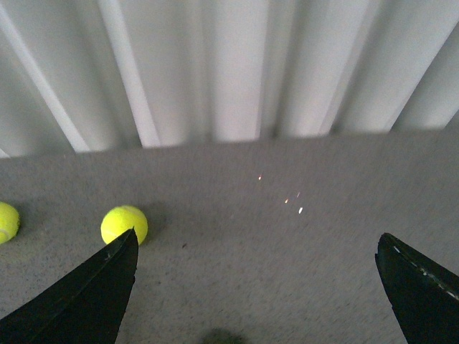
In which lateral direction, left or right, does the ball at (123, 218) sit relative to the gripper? left
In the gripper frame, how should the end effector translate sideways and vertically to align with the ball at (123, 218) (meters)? left: 0.172, then down: 0.207
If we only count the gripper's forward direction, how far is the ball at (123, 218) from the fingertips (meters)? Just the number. 0.270
